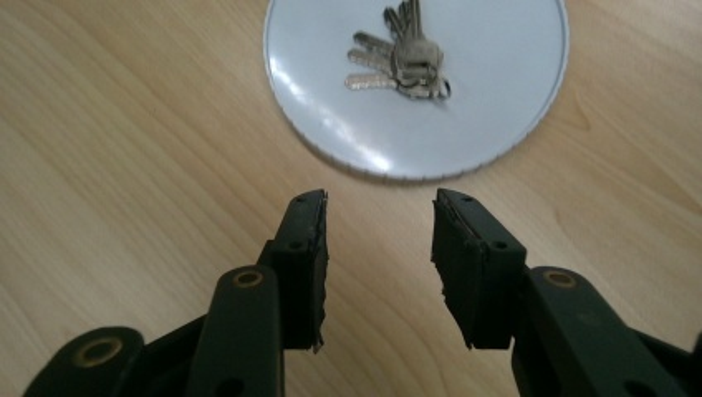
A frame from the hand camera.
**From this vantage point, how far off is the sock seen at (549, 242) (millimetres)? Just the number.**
Can't see any sock

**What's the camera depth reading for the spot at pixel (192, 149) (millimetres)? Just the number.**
212

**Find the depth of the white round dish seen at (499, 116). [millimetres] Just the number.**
191

